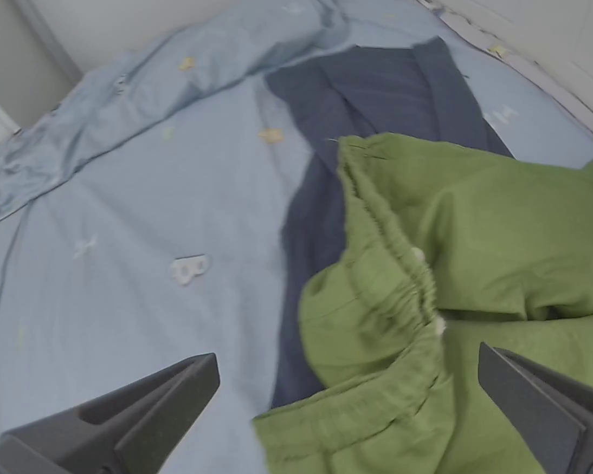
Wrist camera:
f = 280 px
[request] I'm trying to figure out if the surface at <171, 334> or the surface at <371, 93> is closer to the camera. Which?
[reply] surface at <171, 334>
[request] Find the depth of the surface at <309, 430>. (Unit: centimeters) Number only.
[reply] 14.0
[request] The surface at <369, 46> is how far from the camera, in centimeters? Number only.
[reply] 41.0
[request] Estimate how far from the lens the surface at <135, 90> is. (Unit: centimeters) Number only.
[reply] 49.0
[request] Tell me the distance from the viewpoint to the surface at <246, 381>. (Unit: centimeters) Number only.
[reply] 23.5
[request] how far away is the surface at <129, 378> from the camera in this shot
(Unit: centimeters) Number only.
[reply] 26.9
